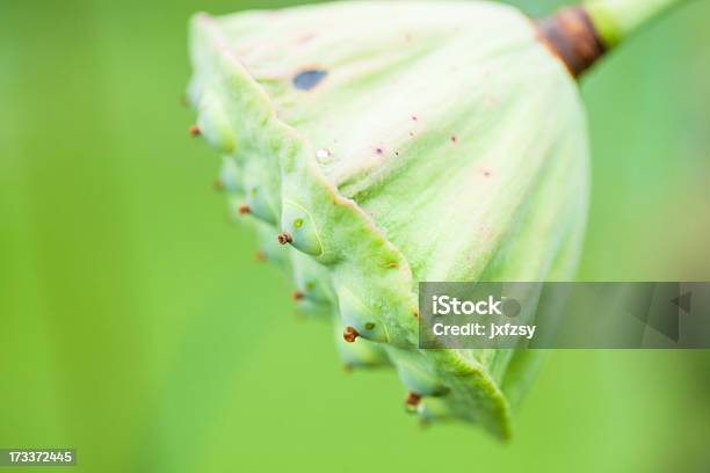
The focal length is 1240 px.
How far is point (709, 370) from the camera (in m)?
0.281
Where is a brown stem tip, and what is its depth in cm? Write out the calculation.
Position in the image: (572, 38)
Edge pixels: (552, 15), (593, 64)
Size in pixels = sqrt((593 - 552)^2 + (64 - 15)^2) = 64 px
True size: about 1.2 cm
Depth = focal length * true size / size in pixels = 1240 * 1.2 / 64 = 23.2 cm
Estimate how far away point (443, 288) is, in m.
0.203
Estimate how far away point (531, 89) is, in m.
0.226
